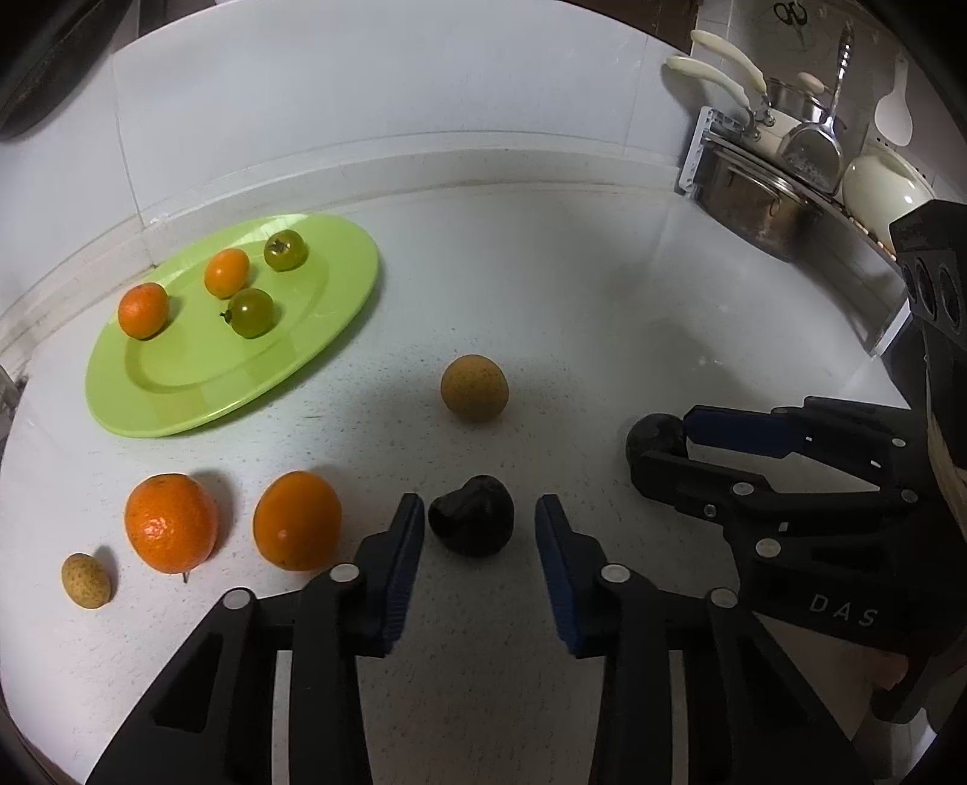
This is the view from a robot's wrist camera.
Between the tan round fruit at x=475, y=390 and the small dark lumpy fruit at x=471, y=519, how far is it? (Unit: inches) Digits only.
2.1

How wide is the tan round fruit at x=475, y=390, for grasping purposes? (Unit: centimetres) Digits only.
2.8

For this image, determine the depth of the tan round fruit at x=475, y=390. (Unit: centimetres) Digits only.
14.6

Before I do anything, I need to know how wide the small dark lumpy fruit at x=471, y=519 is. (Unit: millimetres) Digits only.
26

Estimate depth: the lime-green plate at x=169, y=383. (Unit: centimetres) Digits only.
15.2

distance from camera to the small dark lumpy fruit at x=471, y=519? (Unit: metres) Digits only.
0.111

